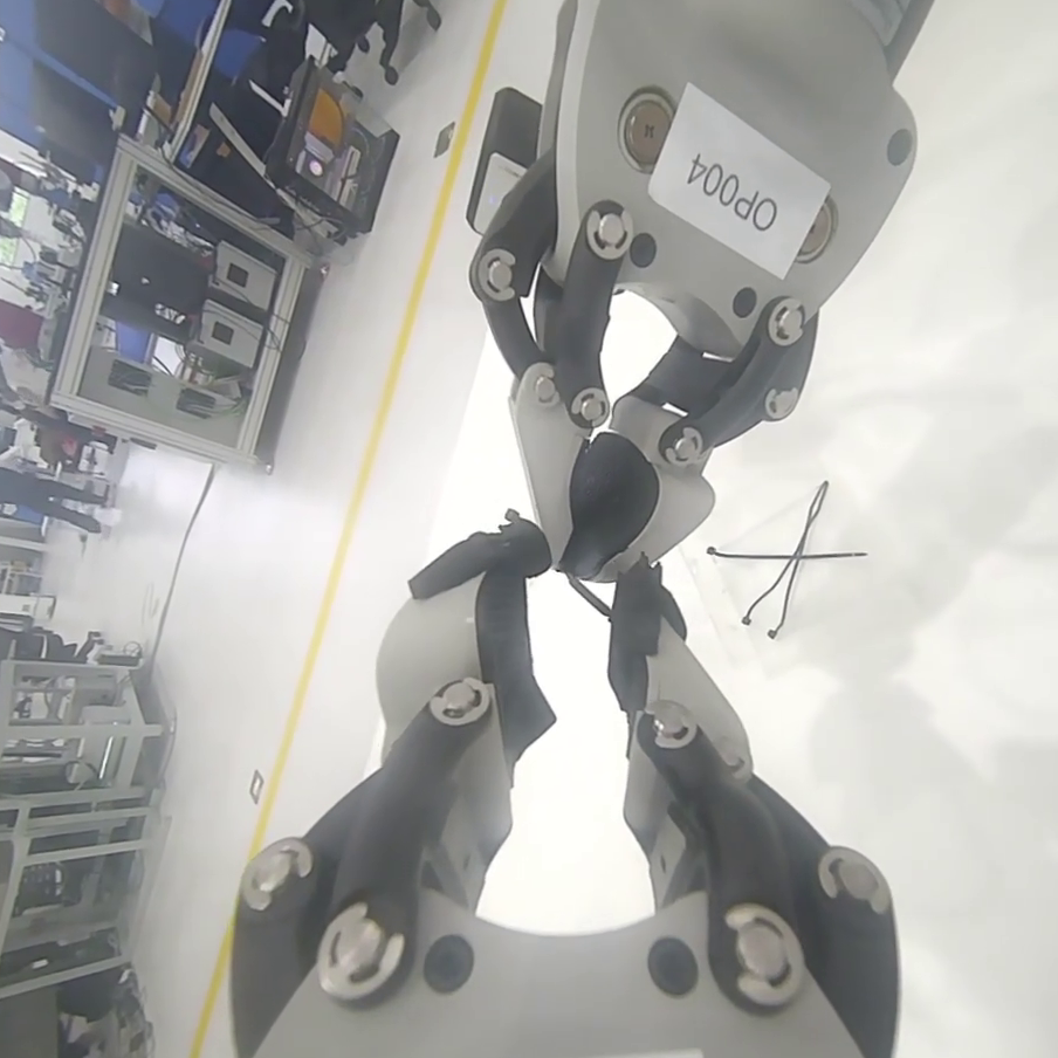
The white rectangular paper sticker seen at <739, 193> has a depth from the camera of 0.104 m.
